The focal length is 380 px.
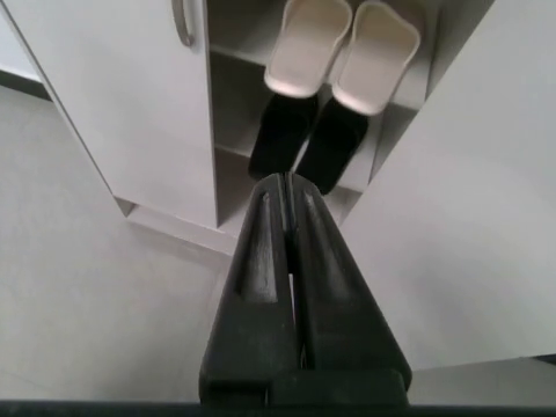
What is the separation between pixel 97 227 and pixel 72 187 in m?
0.166

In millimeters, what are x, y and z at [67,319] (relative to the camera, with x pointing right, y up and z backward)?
(-556, -292, -960)

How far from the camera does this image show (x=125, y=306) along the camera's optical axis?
987mm

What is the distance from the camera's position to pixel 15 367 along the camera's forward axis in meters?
0.909

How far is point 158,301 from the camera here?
1.001 m

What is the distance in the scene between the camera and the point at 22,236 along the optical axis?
105.0cm

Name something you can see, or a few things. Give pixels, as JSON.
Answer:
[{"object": "black slippers", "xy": [331, 146]}]

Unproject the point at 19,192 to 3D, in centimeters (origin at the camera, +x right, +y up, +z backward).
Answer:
(-79.7, 4.8, -110.7)

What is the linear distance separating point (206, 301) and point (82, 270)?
360 millimetres

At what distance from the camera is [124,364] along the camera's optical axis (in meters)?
0.931

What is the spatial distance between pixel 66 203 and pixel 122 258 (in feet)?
0.858

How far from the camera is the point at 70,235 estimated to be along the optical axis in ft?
3.489

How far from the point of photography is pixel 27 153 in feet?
3.797

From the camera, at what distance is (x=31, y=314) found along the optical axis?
95.9 centimetres

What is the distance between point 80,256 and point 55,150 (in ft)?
1.233
